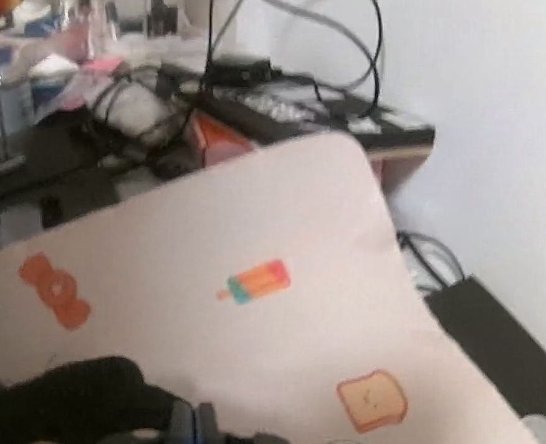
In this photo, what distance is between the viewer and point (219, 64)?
19.88 inches

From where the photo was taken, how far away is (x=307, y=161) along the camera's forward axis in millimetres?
341

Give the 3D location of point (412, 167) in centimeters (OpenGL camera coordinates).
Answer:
(13.2, 5.4, -42.3)

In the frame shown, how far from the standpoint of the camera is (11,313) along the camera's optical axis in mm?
251

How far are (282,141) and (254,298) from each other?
136 millimetres

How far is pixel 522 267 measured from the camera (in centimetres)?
33.0

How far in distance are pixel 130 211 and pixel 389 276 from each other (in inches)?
7.58

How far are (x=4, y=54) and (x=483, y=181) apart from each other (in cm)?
56.0

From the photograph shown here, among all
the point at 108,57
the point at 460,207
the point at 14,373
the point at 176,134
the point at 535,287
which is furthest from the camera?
the point at 108,57

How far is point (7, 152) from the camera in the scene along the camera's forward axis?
1.554 ft

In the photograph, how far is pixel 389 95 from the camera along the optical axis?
438 mm

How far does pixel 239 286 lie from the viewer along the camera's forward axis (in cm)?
28.6

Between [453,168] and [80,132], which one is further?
[80,132]

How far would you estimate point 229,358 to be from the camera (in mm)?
263

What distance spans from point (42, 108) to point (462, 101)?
0.50 m

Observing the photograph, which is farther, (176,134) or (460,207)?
(176,134)

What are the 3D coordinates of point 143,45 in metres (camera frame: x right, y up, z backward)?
(-0.175, 0.262, -0.619)

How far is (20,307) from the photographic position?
0.26 m

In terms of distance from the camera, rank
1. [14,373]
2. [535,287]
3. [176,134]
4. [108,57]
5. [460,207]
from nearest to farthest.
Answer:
[14,373], [535,287], [460,207], [176,134], [108,57]

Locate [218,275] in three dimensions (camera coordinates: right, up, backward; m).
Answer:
(-0.034, -0.034, -0.286)

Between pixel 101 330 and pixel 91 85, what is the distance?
1.366 ft

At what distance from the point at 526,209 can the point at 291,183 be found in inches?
7.25

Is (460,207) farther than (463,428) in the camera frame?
Yes
